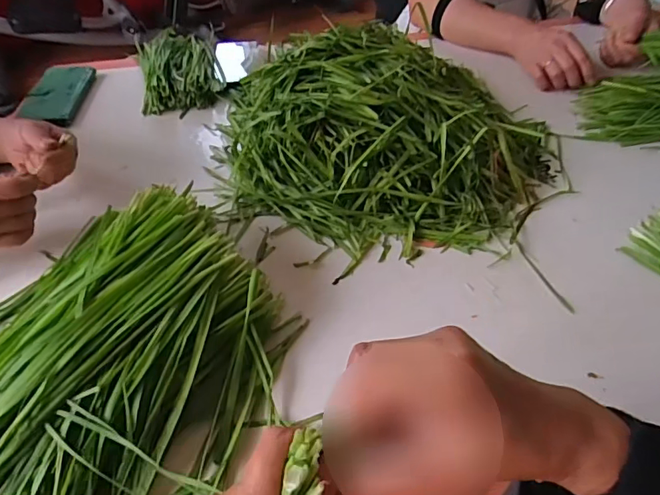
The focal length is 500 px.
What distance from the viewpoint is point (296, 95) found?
592mm

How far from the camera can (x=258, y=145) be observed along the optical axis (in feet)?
1.984

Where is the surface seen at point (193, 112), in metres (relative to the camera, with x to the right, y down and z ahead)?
(-0.211, -0.210, 0.770)

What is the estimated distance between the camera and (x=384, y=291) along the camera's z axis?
1.691 feet

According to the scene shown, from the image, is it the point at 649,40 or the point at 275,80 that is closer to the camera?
the point at 275,80

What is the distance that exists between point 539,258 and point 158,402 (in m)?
0.408

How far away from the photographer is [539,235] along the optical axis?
563 millimetres

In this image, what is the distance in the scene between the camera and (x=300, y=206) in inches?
22.71

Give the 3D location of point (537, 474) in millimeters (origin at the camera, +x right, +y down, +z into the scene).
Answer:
(102, 111, 243)

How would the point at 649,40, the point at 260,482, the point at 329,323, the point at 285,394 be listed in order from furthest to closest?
the point at 649,40, the point at 329,323, the point at 285,394, the point at 260,482

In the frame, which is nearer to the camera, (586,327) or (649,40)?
(586,327)

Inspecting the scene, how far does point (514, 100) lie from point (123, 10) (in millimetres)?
2337

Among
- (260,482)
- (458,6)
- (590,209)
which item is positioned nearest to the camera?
(260,482)

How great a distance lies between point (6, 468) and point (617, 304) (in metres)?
0.559

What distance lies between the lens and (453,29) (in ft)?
2.909

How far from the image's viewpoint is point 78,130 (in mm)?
742

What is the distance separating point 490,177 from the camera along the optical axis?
1.906 feet

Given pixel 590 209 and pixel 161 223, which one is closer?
pixel 161 223

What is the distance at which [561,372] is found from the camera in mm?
448

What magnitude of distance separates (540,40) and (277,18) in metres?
2.232

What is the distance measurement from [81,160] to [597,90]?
0.750 meters

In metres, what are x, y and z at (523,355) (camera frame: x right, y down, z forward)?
(0.180, 0.101, 0.461)

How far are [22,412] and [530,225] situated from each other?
52.8 centimetres
